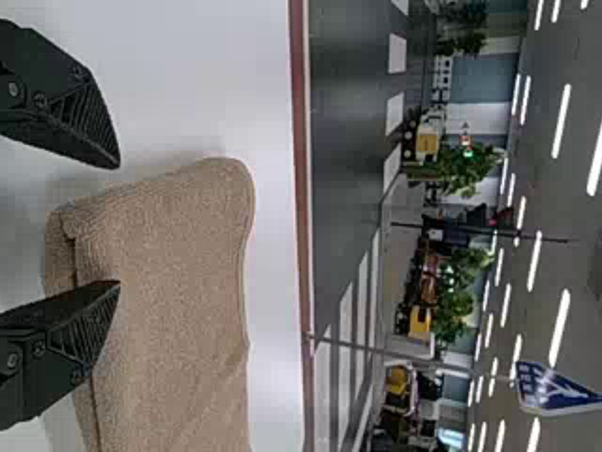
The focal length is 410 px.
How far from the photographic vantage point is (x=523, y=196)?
33.648ft

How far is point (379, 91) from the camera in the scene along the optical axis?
5600 mm

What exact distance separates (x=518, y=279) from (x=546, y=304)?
255.3 cm

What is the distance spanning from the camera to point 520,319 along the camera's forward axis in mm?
9012

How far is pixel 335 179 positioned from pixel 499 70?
11.853 meters

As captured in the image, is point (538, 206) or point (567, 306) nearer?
point (567, 306)

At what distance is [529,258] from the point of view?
8801 millimetres

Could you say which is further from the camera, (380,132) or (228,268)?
(380,132)

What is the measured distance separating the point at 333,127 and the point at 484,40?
11811 mm

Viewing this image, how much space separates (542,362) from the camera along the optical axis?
707.7 centimetres

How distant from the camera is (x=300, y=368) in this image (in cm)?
61.8

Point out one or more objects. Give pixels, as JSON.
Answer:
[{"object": "towel", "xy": [166, 283]}]

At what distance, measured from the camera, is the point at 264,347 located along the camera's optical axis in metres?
0.488

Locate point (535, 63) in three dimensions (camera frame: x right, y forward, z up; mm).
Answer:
(5720, 10484, 4008)

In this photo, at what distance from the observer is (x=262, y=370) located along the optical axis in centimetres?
49.1

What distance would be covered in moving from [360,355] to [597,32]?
226.72 inches

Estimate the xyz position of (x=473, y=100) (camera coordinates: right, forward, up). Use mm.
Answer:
(5550, 13730, 4076)

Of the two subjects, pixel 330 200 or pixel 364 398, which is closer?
pixel 330 200
